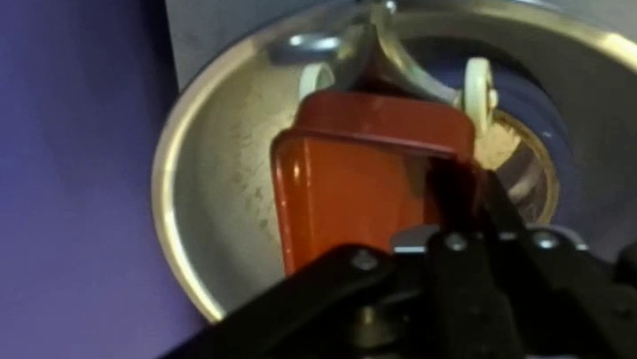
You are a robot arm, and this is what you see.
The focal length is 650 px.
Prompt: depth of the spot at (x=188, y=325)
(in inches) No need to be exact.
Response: 16

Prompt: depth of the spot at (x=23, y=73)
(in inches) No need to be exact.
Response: 9

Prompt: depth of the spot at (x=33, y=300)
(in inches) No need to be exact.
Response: 11

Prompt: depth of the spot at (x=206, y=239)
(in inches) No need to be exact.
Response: 11

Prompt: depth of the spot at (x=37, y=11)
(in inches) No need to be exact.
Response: 9

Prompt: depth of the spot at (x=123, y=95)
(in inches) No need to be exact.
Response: 12

